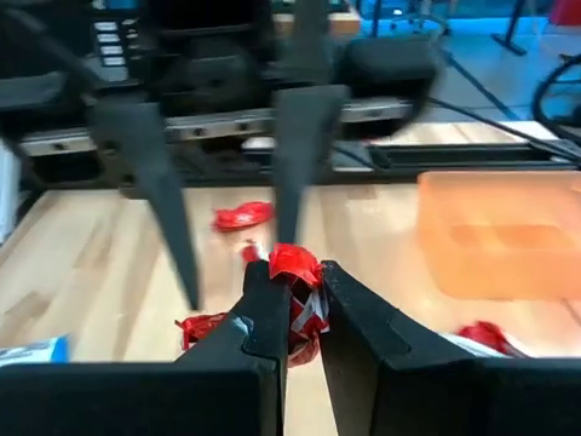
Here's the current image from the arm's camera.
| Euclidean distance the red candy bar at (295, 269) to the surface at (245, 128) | 4 inches |
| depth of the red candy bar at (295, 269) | 4 inches |
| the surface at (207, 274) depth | 16 inches |
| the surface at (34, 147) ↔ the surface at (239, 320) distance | 6 inches |
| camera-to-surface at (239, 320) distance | 3 inches |
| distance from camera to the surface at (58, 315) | 14 inches |
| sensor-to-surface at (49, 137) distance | 6 inches |
